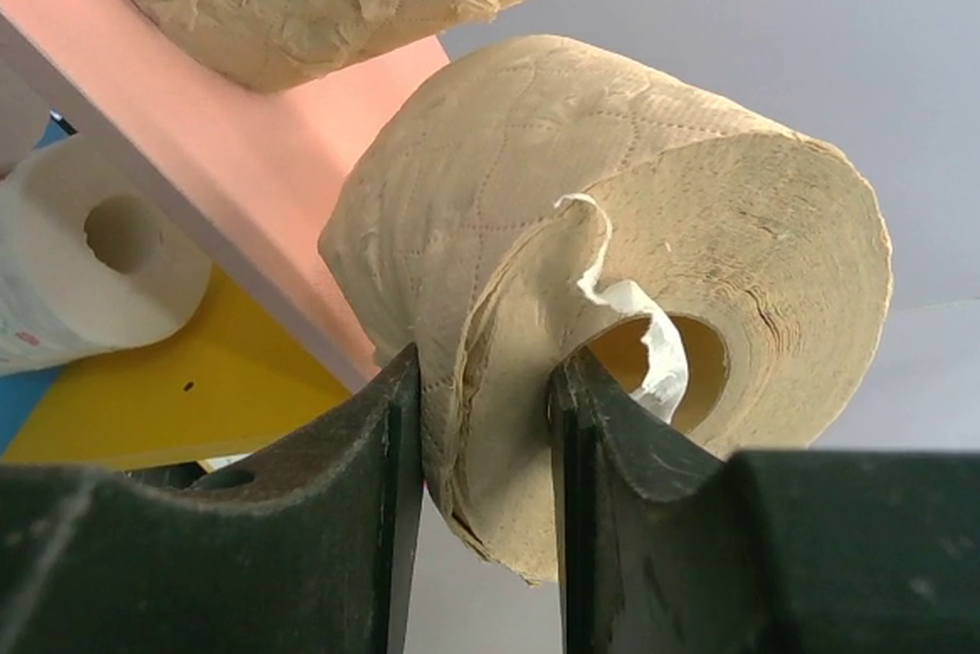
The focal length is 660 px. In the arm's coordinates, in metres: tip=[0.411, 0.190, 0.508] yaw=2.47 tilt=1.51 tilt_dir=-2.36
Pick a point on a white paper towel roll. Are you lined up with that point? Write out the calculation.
White paper towel roll: at (19, 111)
Going straight down, the gripper lands at: (494, 353)
Error right in the picture ≈ -0.024 m
Error up in the picture ≈ 0.164 m
Picture right, in the arm's axes = (cos(yaw), sin(yaw)) = (cos(2.47), sin(2.47)) = (-0.783, 0.622)
Picture up, in the arm's axes = (-sin(yaw), cos(yaw)) = (-0.622, -0.783)
Move = error right × picture right + error up × picture up = -0.024 × (-0.783, 0.622) + 0.164 × (-0.622, -0.783) = (-0.083, -0.143) m
Target = tip + move = (0.411, 0.190) + (-0.083, -0.143) = (0.328, 0.047) m
Distance to move = √((-0.083)² + (-0.143)²) = 0.165 m
Lined up (within 0.02 m)? 0.165 ≥ 0.02, so no
